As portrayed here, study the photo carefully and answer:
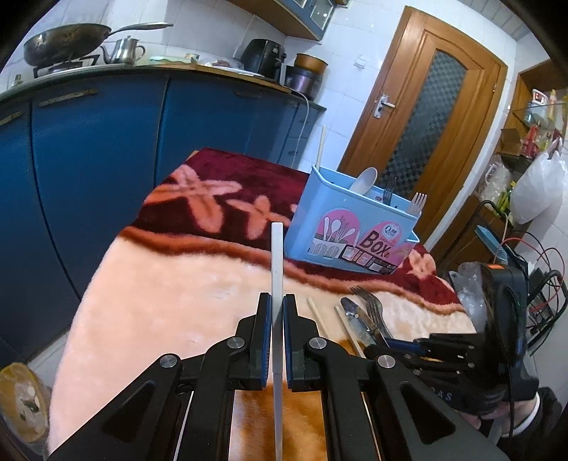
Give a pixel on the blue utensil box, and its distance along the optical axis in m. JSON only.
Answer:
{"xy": [351, 226], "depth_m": 0.245}

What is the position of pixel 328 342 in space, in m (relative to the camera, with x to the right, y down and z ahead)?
(0.020, 0.040, 0.080)

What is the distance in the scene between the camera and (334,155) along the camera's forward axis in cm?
149.7

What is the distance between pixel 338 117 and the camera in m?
1.351

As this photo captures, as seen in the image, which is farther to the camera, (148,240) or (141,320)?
(148,240)

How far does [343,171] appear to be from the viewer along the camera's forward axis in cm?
144.1

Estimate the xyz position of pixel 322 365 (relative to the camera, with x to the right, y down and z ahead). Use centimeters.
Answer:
(1.6, 4.5, 7.1)

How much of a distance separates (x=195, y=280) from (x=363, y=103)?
5.169 ft

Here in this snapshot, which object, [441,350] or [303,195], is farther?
[303,195]

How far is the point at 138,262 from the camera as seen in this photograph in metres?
0.186

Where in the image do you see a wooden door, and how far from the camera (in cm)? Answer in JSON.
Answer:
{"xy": [437, 116], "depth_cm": 97.5}

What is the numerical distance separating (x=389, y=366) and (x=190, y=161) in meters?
0.439

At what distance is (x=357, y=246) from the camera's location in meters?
0.265

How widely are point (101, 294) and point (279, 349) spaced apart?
16.3 centimetres

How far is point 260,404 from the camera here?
0.131m

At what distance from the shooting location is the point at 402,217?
0.790 feet

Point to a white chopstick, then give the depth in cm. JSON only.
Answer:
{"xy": [277, 262], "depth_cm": 11.9}

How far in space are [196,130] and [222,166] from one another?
35.3 centimetres

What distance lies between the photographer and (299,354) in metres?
0.078

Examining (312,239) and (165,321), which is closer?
(165,321)
